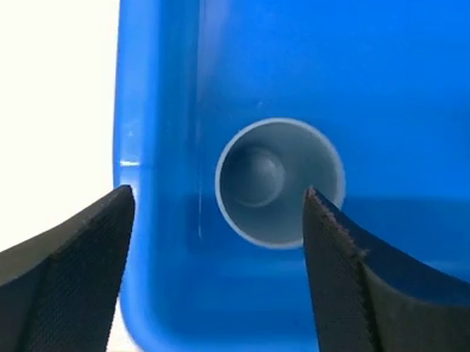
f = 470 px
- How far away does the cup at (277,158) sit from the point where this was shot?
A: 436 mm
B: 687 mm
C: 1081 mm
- A
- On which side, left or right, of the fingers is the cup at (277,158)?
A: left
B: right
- B
